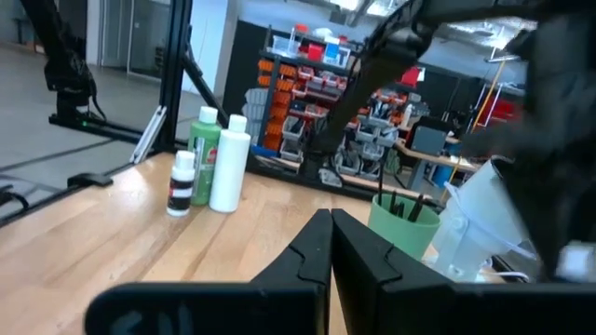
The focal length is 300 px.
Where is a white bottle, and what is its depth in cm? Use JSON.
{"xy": [235, 139], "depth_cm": 47.8}
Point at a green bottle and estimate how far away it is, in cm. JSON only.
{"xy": [203, 140], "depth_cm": 47.0}
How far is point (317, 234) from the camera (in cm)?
8.3
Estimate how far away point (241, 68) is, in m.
3.603
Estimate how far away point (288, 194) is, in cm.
66.6
